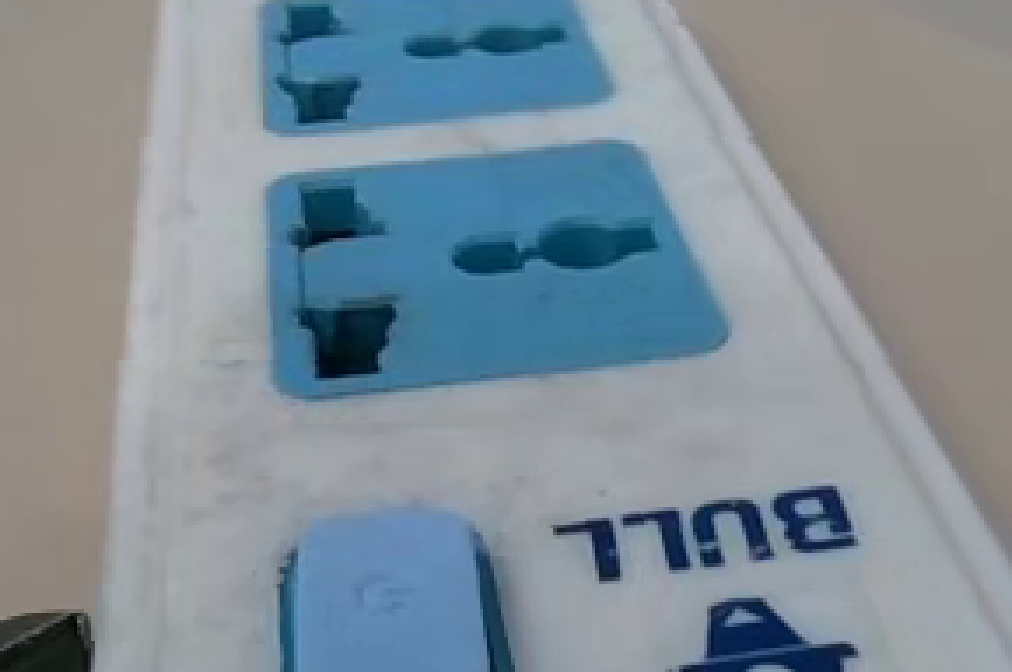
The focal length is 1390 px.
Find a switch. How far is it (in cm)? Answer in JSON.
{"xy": [390, 659], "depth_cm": 7.3}
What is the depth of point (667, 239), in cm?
10.5
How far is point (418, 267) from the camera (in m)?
0.105
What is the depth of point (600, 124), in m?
0.119
